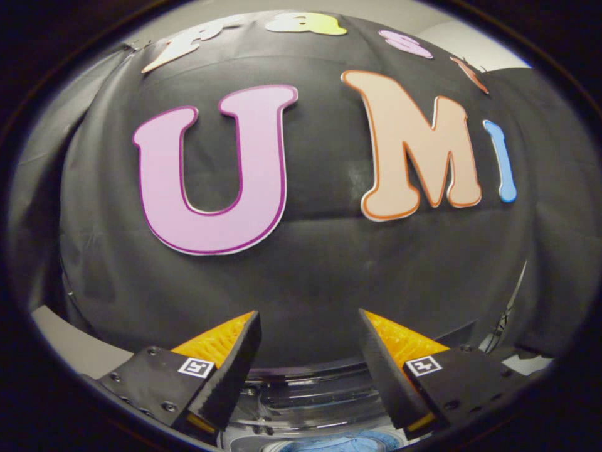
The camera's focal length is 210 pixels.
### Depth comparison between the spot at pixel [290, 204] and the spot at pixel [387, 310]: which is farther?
I think the spot at pixel [387, 310].

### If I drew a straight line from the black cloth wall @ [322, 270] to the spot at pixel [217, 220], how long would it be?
Roughly 6.9 inches.

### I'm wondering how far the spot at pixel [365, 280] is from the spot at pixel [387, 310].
Approximately 3.9 inches.

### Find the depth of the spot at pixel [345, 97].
Roughly 10.4 inches.

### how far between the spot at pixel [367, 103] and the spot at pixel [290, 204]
Roughly 8.6 inches.

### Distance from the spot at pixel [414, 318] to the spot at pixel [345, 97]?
approx 19.6 inches

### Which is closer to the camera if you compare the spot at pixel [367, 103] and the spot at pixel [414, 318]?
the spot at pixel [367, 103]

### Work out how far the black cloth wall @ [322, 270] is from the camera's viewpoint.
About 12.0 inches from the camera.

